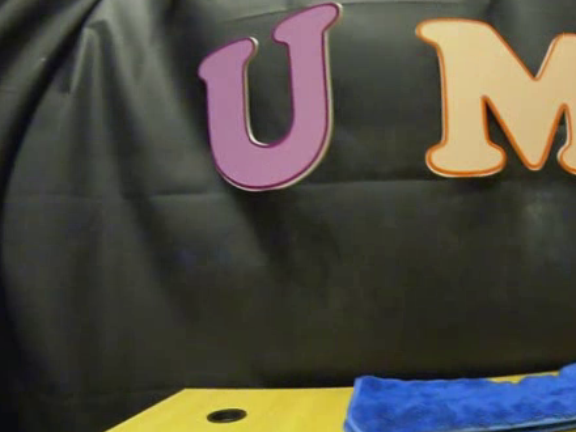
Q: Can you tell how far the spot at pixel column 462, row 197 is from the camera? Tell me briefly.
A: Maybe 56.5 cm.
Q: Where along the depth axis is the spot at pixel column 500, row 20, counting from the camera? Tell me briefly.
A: I'd estimate 59.0 cm.
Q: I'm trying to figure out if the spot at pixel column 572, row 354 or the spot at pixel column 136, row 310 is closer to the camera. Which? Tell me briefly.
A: the spot at pixel column 572, row 354
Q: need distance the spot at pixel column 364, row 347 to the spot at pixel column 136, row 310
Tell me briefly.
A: Close to 38.8 cm.
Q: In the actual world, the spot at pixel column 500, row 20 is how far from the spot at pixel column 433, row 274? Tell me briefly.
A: ~51.1 cm
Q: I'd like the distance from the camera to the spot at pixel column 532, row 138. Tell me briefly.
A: The spot at pixel column 532, row 138 sits about 53.8 cm away.
